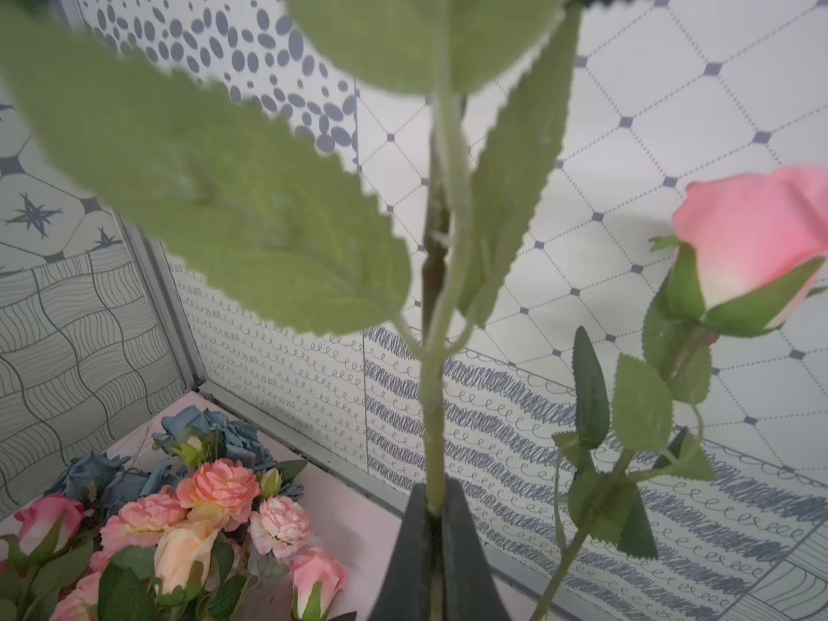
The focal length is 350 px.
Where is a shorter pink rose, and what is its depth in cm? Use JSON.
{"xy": [281, 522], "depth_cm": 36.3}
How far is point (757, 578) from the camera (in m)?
0.298
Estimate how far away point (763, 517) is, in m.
0.274
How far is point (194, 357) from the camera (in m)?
0.633
